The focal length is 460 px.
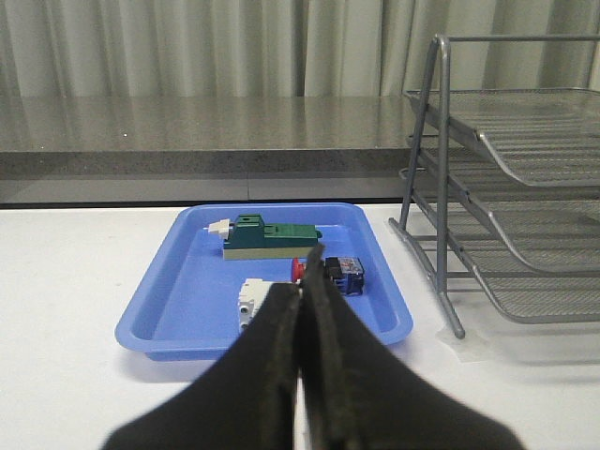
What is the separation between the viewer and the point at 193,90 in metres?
1.272

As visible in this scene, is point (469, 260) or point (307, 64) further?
point (307, 64)

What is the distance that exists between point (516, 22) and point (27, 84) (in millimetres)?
1323

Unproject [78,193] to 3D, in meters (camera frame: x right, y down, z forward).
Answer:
(-0.357, -0.017, 0.743)

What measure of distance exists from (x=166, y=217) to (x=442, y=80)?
1.494 ft

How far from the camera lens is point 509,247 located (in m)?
0.370

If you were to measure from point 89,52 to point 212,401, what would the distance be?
137.9 cm

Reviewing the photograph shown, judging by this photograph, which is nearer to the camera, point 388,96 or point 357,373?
point 357,373

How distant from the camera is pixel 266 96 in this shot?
129.1 centimetres

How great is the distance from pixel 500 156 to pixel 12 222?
66.8 centimetres

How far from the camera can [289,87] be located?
1.266 meters

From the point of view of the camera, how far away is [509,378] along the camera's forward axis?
0.387 m

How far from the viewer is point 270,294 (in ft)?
0.368

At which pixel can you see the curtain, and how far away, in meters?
(187, 48), 1.222 meters

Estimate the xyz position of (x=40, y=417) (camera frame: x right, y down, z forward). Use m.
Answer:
(-0.196, 0.161, 0.349)

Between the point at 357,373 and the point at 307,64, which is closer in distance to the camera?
the point at 357,373

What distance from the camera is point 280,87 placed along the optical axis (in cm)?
127.7

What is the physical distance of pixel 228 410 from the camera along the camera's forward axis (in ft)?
0.219
